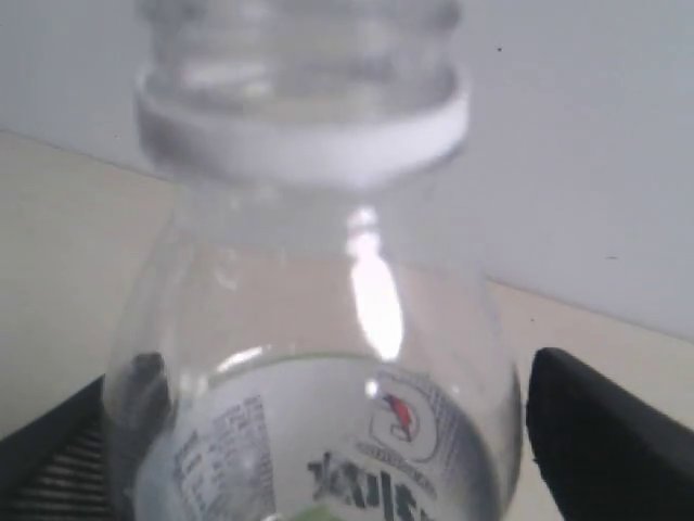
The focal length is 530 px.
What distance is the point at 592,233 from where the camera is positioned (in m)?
0.349

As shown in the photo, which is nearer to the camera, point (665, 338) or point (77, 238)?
point (665, 338)

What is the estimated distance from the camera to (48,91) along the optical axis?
0.594m

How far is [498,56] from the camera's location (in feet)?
1.073

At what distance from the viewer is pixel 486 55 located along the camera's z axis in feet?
1.084

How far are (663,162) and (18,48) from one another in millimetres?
623

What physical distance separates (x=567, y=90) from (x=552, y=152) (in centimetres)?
3.9

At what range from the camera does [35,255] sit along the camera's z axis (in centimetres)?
46.5

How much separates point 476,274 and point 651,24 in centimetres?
20.0

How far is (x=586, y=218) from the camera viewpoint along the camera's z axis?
346 mm

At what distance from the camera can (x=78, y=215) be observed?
524 mm

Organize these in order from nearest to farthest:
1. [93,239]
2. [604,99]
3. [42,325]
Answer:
[604,99], [42,325], [93,239]

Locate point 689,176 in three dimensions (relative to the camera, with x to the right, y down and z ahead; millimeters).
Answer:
(193, -35, 304)

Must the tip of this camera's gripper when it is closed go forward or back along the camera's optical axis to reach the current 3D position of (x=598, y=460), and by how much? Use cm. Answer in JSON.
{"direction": "back", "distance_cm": 3.1}

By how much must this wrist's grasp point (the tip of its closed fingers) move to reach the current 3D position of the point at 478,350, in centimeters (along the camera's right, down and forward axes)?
(8.4, 3.8, 22.6)

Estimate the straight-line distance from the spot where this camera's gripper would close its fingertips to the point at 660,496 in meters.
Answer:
0.063

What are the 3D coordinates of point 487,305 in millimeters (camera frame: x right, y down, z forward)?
(102, 48, 385)

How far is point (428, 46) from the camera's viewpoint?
1.155 feet

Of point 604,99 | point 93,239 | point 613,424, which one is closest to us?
point 613,424

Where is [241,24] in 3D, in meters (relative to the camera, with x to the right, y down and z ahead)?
(-0.085, -0.175, 0.440)

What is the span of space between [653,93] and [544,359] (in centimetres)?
24.2

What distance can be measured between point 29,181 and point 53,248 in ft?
0.541

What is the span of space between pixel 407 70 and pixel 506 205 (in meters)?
0.121

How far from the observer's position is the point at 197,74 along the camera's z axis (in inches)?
19.08

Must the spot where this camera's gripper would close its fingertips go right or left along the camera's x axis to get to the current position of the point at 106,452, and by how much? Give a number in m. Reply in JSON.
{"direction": "left", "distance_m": 0.041}

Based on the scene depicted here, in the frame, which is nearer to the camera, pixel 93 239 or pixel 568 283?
pixel 568 283
